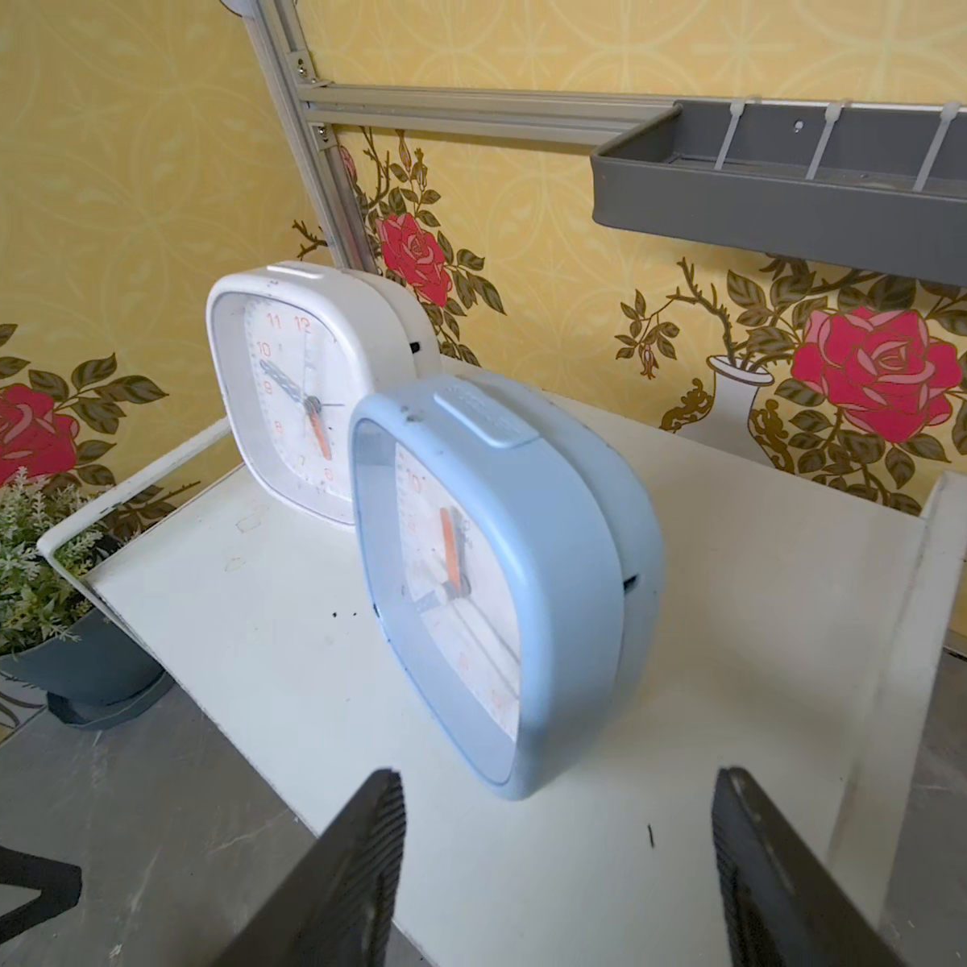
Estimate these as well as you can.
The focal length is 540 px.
**In the end effector's frame, what is the left/right and up/down move toward the light blue clock (centimeters)? Leave out the unit. Positive means right and up.**
-0.8, 2.8

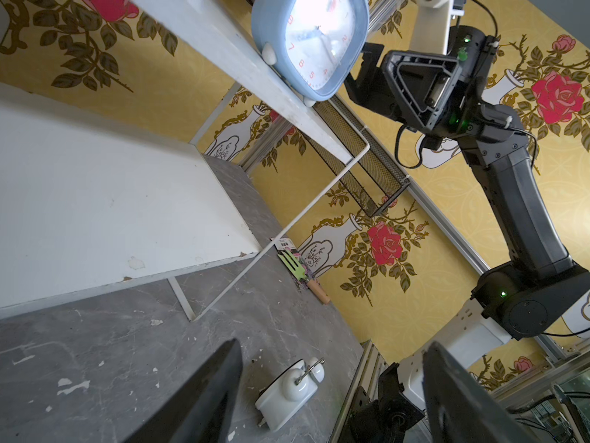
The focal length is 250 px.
**In the end effector's frame, what is the left/right and up/down move toward the light blue clock (centimeters)? Leave out the unit. Positive means right and up.**
-1.4, 11.7

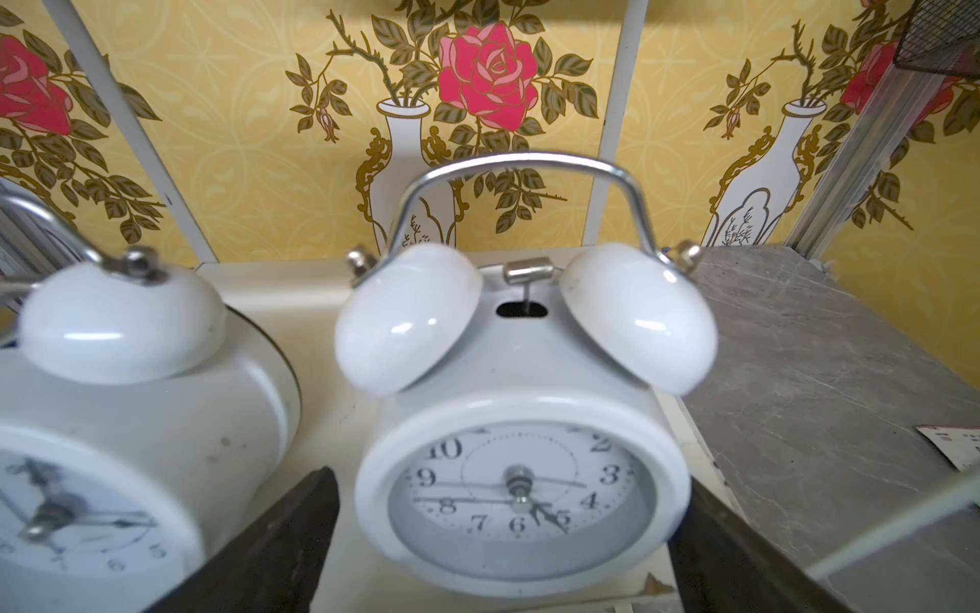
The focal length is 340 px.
**In the end effector's frame, what is the left/right and up/down move toward the round twin-bell clock at x=151, y=401 (centimeters)? Leave out the unit. Count right and up as positive.**
-7.8, 3.3

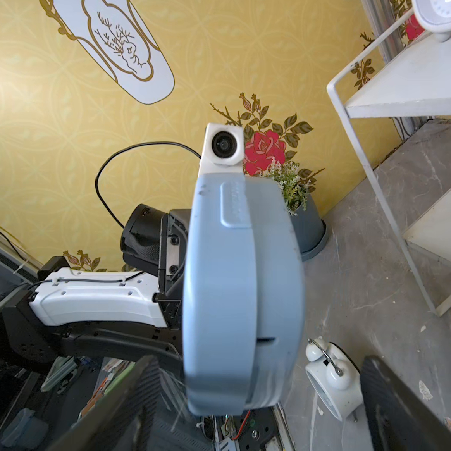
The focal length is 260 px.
**In the end effector's frame, what is the left/right and up/down move toward the clock (centimeters)? Leave out the unit. Count right and up as positive.**
14.5, 13.4

